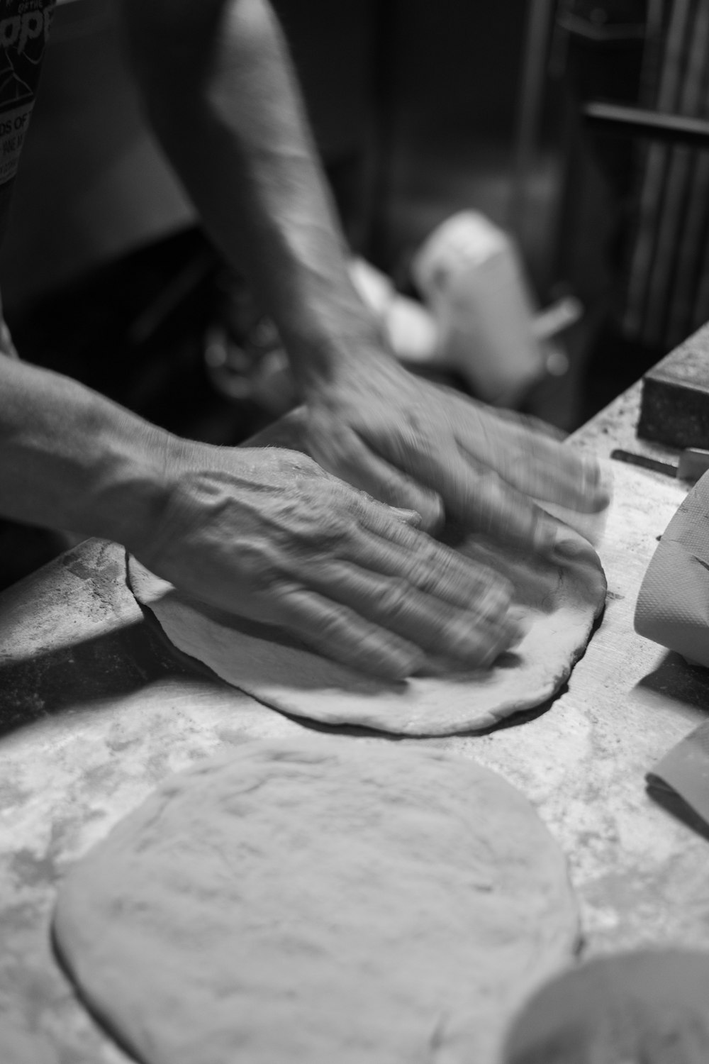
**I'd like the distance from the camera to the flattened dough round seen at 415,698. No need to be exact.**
Approx. 83 centimeters

